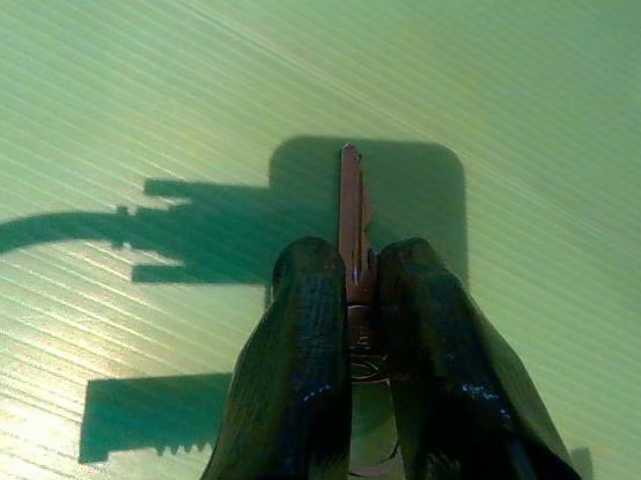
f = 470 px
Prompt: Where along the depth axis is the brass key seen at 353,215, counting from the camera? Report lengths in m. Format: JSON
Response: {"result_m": 0.122}

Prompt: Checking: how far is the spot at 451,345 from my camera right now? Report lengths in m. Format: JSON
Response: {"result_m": 0.083}

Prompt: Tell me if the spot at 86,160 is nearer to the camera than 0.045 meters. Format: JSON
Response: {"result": false}

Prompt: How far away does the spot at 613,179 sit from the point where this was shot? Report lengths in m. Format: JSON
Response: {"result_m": 0.130}

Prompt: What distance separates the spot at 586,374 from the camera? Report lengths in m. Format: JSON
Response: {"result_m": 0.122}

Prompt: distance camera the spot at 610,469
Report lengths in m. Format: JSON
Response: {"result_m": 0.121}

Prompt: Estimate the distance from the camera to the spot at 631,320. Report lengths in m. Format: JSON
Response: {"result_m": 0.127}

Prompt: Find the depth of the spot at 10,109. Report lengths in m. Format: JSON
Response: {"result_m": 0.098}

